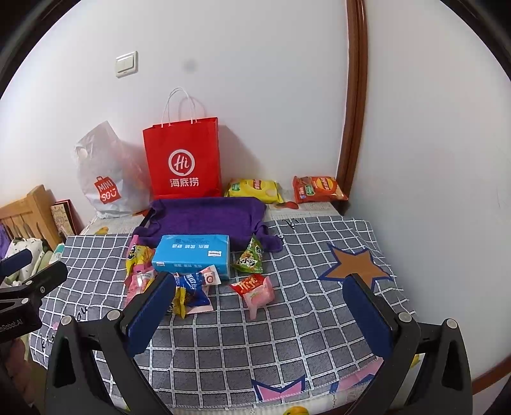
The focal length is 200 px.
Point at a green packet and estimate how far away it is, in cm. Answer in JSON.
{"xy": [251, 260], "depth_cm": 39.3}
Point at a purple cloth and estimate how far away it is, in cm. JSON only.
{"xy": [236, 218], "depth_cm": 56.2}
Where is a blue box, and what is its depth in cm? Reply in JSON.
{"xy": [178, 252], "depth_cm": 36.3}
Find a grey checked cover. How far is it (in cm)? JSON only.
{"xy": [217, 359], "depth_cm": 24.5}
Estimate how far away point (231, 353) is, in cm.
25.6
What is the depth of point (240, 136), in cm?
62.9
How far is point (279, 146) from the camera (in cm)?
66.6
